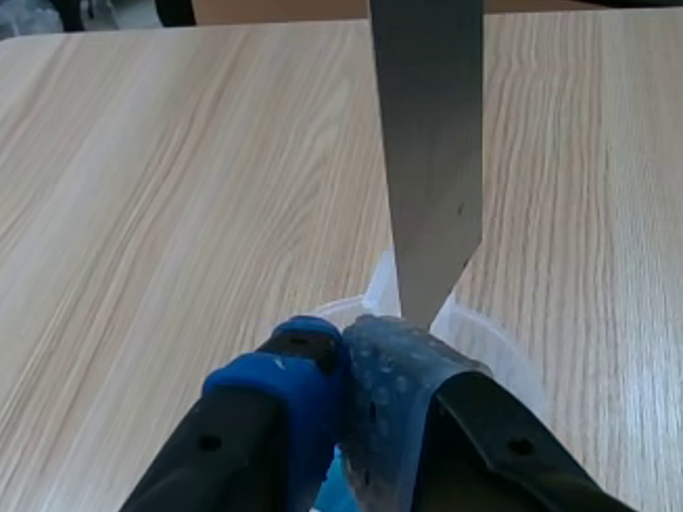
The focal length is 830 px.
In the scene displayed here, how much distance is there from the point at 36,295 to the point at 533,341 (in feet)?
0.860

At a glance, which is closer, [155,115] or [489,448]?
[489,448]

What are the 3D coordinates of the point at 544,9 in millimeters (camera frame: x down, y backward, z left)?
(-211, -764, -173)

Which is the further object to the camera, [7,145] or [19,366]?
[7,145]

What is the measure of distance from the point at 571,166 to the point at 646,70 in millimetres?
113

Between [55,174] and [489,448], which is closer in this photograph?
[489,448]

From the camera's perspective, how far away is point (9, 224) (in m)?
0.496

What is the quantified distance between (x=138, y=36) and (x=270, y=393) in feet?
2.030

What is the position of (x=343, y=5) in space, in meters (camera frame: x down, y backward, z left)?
(-0.263, -0.916, 0.000)

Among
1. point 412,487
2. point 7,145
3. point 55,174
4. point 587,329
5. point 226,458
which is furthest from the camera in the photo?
point 7,145

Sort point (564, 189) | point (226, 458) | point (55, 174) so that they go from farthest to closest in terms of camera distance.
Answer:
point (55, 174) > point (564, 189) > point (226, 458)

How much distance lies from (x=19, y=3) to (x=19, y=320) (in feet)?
6.689

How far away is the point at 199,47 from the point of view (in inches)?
25.46

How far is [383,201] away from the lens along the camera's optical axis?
0.477 m

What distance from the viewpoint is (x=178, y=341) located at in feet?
1.324

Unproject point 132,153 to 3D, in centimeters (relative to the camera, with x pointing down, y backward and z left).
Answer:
(-6.7, -54.2, 13.8)

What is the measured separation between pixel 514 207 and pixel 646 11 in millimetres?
233

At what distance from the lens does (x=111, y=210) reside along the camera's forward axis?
19.49 inches

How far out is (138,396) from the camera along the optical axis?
37.8cm

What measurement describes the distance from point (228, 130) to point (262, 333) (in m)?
0.192

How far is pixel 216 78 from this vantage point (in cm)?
60.7

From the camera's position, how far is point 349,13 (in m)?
0.917

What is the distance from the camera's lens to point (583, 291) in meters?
0.405
